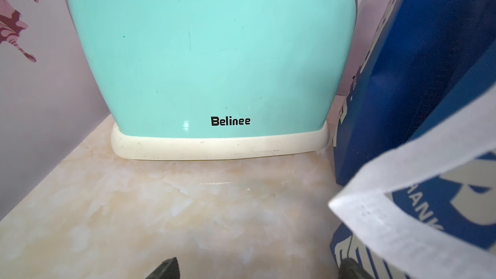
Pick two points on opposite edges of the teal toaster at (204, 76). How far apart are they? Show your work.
Physical size: about 22.8 cm
Endpoints: (94, 76), (340, 76)
Apparent size = 340 - 94 = 246 px
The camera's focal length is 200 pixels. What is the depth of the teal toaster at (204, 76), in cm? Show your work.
Depth = focal length * physical size / apparent size = 200 * 22.8 / 246 = 18.5 cm
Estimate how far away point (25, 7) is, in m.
0.226
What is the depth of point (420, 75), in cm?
14.5
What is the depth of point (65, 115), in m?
0.284
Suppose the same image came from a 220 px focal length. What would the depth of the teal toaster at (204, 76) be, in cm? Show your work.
Depth = focal length * physical size / apparent size = 220 * 22.8 / 246 = 20.4 cm
